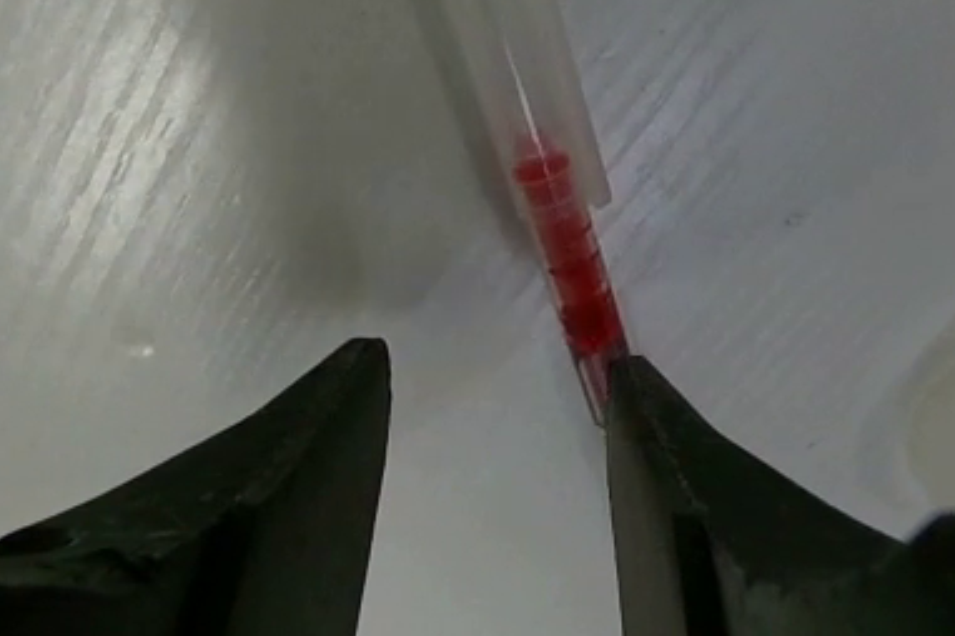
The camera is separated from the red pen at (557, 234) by 152 millimetres.
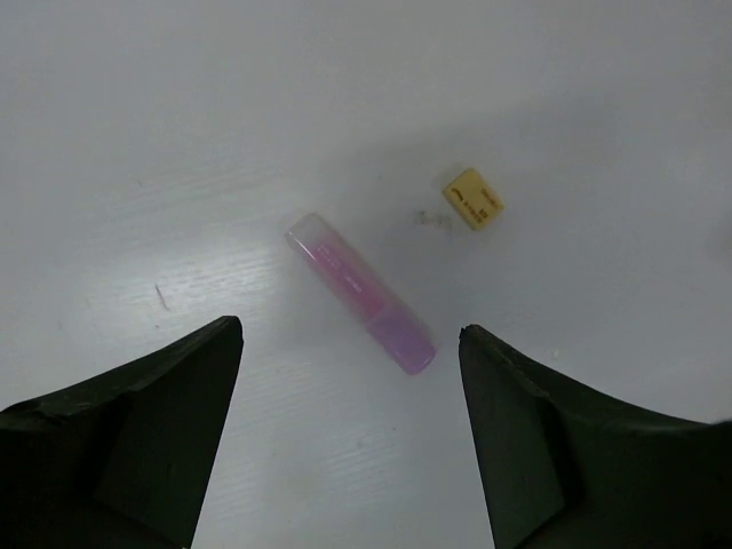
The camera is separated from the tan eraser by 275 millimetres.
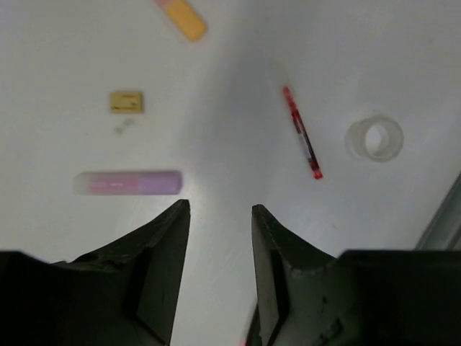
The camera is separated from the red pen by 325 millimetres.
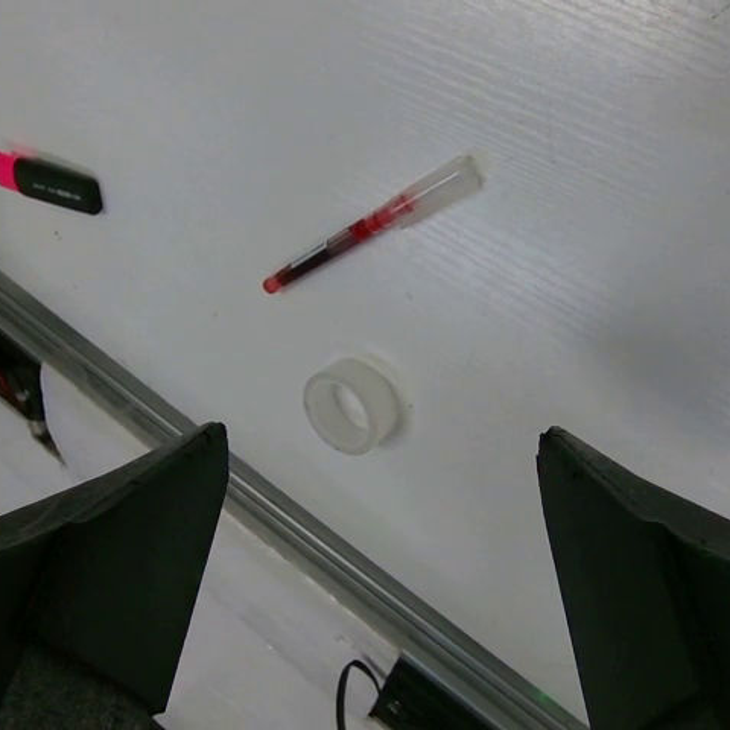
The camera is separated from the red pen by 273 millimetres.
